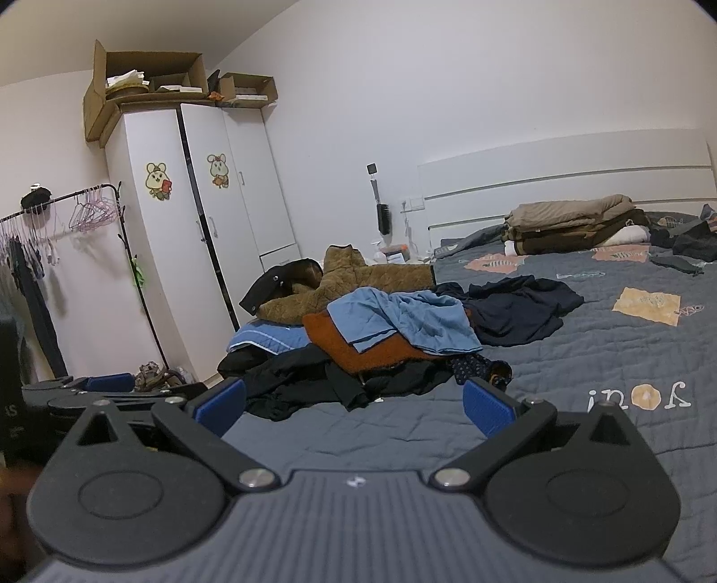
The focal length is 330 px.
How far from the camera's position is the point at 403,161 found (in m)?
1.85

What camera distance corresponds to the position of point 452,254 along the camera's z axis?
1568 mm

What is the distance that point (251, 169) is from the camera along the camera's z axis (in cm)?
217.9

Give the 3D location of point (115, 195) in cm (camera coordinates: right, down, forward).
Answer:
(-148.1, -64.9, 158.3)

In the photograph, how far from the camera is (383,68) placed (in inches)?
65.35

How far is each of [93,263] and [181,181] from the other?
2.608 ft

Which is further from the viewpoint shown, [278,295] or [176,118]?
[176,118]

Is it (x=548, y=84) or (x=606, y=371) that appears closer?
(x=606, y=371)

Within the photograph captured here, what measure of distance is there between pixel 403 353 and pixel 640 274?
32.58 inches

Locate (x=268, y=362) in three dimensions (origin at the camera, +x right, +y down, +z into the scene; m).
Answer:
(-0.202, 0.142, 0.746)

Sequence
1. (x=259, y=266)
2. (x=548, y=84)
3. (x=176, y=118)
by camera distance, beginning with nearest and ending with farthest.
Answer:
(x=548, y=84), (x=176, y=118), (x=259, y=266)

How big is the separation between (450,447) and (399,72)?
6.471 ft

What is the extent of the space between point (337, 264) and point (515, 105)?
1.27 metres

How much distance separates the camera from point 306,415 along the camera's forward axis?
0.61m

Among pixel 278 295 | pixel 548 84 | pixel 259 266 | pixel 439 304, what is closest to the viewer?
pixel 439 304

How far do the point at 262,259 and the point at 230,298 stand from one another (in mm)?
404

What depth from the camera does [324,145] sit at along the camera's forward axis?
82.55 inches

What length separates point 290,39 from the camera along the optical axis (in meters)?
1.85

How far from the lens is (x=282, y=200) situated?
7.966ft

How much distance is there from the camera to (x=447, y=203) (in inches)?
68.22

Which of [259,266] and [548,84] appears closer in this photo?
[548,84]

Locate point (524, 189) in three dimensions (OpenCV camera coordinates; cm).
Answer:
(84.6, -56.2, 144.8)

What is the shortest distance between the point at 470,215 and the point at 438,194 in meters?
0.22
